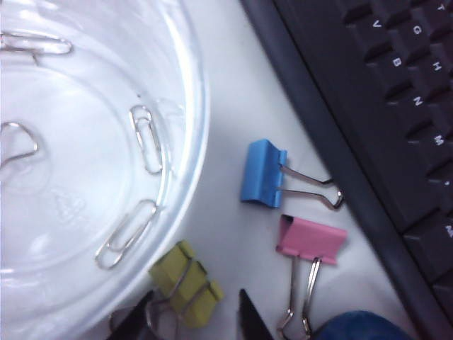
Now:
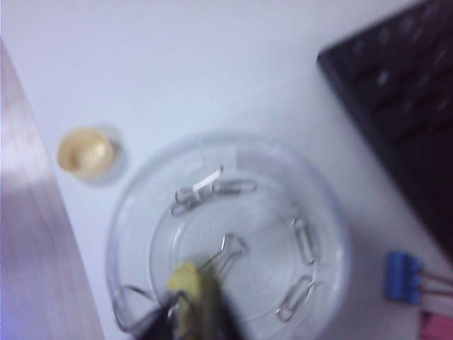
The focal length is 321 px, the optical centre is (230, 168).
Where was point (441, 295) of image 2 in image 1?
[308, 195]
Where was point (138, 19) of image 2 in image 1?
out of view
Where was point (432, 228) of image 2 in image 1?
[305, 112]
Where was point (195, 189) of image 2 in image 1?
out of view
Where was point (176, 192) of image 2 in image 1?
out of view
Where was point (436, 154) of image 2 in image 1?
[319, 14]
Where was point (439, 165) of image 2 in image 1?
[322, 28]
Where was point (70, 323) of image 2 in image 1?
out of view
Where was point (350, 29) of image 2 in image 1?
out of view
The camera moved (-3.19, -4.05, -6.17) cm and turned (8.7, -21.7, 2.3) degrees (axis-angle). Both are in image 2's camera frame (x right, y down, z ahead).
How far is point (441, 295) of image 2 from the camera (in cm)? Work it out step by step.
In image 1: (308, 195)
Lens distortion: small
Corrected for the turn = (308, 195) rotated by (-8.7, 21.7, -2.3) degrees = (465, 249)
Parallax in y = 249 − 295 = -46 px
Pixels from centre = 249 − 168 = 81 px
Depth = (focal length × move down − pixels from centre × move ahead) ÷ parallax = (321 × (-4.05) − 81 × (-6.17)) ÷ (-46) = (-1300.05 − (-499.77)) ÷ (-46) = -800.28 ÷ (-46) = 17.4 cm
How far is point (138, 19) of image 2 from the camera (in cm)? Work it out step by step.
In image 1: out of view, so can't triangulate
Depth ≈ 25.7 cm
